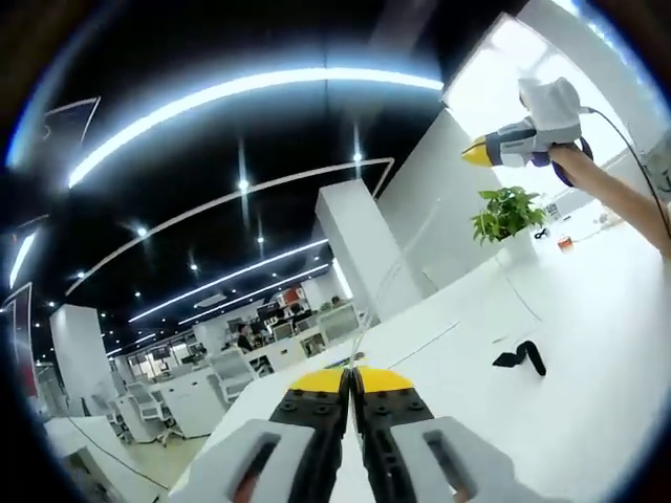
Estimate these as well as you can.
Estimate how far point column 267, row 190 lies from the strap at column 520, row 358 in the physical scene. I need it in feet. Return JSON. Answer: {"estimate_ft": 10.9}
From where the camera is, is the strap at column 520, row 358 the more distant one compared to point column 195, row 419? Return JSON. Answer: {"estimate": false}
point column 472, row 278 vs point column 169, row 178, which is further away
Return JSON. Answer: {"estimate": "point column 169, row 178"}
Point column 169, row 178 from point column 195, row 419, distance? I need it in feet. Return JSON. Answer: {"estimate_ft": 9.1}
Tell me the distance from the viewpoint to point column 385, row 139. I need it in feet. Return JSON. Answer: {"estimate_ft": 9.0}
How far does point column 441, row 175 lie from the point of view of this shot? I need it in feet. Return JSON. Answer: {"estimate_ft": 8.5}
